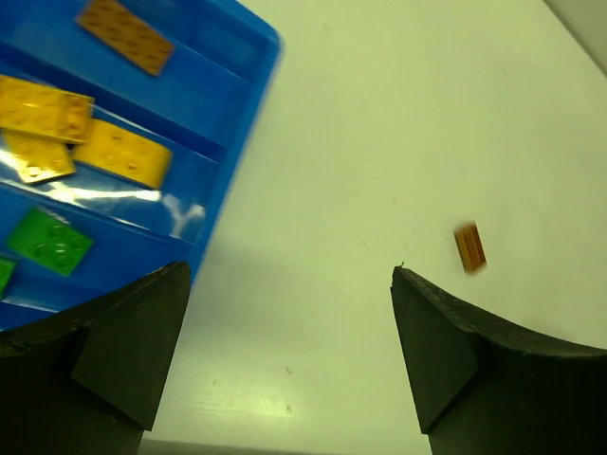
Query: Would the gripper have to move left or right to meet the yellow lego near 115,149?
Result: left
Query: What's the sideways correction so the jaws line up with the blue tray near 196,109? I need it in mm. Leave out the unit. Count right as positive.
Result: -89
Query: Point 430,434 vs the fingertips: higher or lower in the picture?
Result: lower
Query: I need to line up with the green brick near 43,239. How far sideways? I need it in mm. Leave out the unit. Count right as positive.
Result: -178
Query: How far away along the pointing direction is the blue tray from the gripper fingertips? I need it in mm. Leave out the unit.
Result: 205
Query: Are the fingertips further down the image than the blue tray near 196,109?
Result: yes
